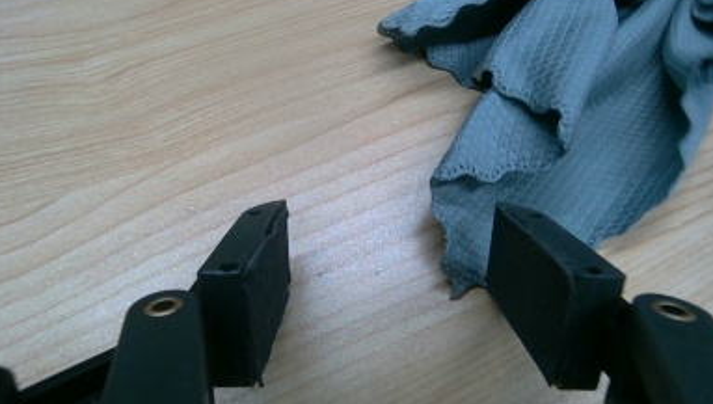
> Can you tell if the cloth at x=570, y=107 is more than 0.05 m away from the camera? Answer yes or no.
Yes
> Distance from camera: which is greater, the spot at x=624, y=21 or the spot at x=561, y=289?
spot at x=624, y=21
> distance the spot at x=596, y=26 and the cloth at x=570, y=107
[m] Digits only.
0.041
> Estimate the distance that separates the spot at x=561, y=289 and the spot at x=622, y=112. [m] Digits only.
0.087
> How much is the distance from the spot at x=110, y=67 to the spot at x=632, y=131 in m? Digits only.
0.180
